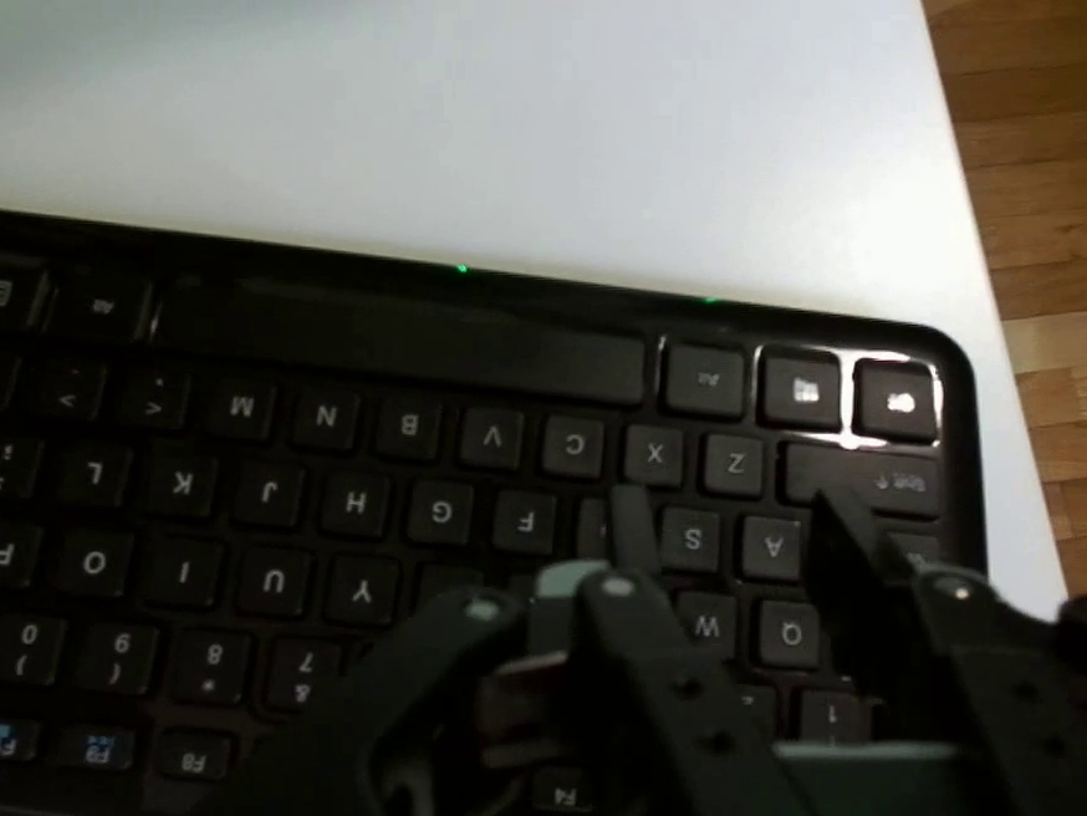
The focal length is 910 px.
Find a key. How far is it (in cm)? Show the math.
Position in the image: (774, 544)
Edge pixels: (769, 581), (773, 518)
Span in the image = sqrt((773 - 769)^2 + (581 - 518)^2) = 63 px
Physical span ≈ 1.4 cm
Distance from the camera = focal length * physical span / span in the image = 910 * 1.4 / 63 = 20.2 cm
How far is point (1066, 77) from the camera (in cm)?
111.5
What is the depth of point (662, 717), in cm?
9.2
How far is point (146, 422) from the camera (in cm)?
20.2
